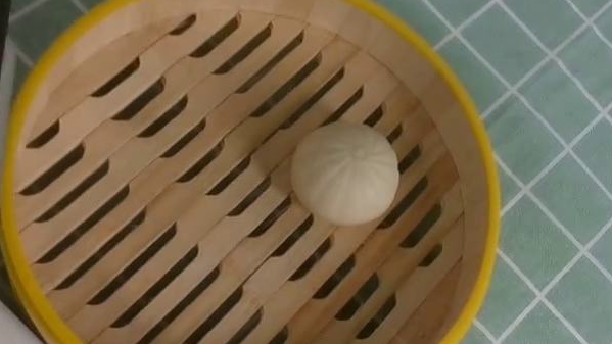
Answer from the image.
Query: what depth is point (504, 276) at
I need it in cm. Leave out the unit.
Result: 49.7
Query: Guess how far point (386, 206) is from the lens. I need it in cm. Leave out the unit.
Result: 43.8
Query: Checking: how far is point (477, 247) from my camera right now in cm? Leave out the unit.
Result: 42.8
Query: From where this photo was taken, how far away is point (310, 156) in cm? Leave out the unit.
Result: 43.6
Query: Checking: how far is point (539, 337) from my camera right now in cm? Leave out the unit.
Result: 48.8
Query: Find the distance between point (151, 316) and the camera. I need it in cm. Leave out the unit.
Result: 41.9
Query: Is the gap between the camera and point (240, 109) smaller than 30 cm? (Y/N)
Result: N.
